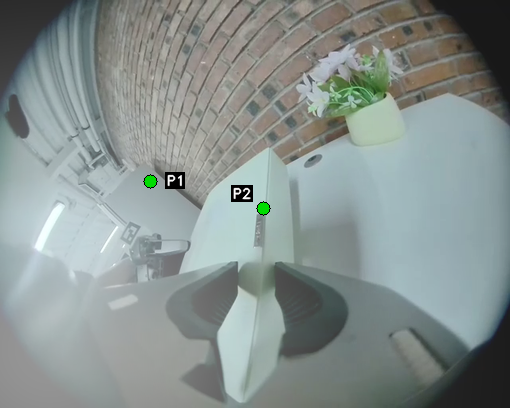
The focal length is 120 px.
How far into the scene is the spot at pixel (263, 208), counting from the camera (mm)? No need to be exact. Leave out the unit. 124
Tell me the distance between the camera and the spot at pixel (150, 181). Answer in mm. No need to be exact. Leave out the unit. 847
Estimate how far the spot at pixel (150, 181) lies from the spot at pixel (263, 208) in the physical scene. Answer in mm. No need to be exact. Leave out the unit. 1179
